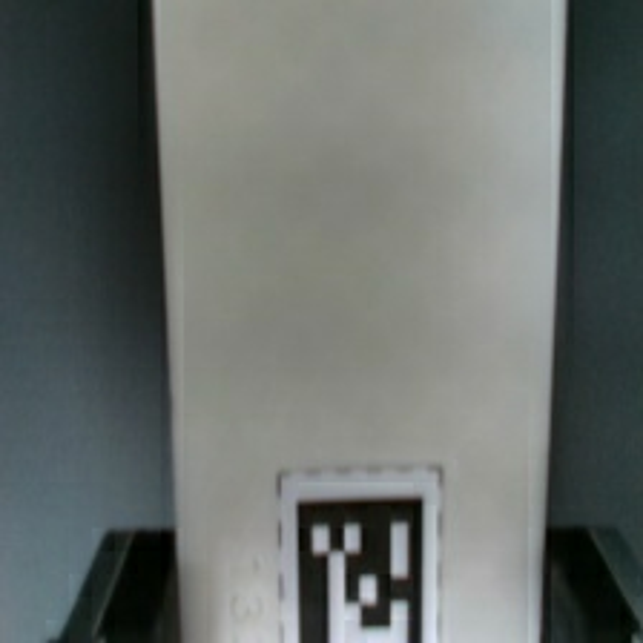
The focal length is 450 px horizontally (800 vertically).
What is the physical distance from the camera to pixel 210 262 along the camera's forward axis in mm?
68

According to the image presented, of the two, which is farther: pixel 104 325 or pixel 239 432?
pixel 104 325

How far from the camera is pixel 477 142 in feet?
0.22

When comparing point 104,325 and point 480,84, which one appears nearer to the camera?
point 480,84

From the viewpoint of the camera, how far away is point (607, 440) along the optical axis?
4.08 inches

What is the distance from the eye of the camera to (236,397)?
0.07m

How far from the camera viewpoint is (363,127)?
0.221ft

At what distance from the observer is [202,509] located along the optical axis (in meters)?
0.07

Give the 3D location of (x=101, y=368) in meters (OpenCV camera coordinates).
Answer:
(-0.049, 0.007, 0.100)

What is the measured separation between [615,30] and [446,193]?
5.5 cm

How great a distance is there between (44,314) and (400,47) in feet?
0.27

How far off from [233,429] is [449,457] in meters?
0.03

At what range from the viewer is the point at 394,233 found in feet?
0.23

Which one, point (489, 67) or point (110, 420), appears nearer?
point (489, 67)

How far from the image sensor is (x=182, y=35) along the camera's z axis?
6.6 centimetres

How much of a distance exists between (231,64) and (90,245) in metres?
0.05

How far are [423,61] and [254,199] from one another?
1.08 inches

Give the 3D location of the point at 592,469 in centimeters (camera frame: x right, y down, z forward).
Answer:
(6.1, 2.0, 10.4)

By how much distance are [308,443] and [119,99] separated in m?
0.06

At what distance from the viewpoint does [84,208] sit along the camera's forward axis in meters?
0.10

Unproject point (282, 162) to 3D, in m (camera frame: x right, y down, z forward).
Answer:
(-0.006, -0.013, 0.067)
